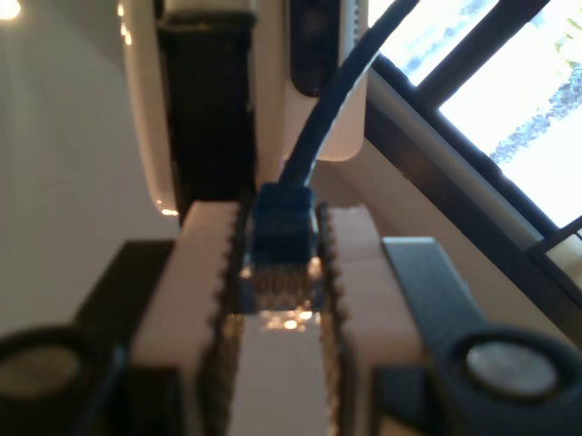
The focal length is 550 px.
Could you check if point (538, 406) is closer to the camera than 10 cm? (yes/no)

Yes

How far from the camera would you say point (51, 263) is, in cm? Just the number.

176

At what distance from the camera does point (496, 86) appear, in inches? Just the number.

105

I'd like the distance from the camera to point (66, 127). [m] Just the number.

1.85

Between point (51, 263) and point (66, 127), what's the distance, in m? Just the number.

0.45

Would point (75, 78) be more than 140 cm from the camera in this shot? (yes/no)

Yes

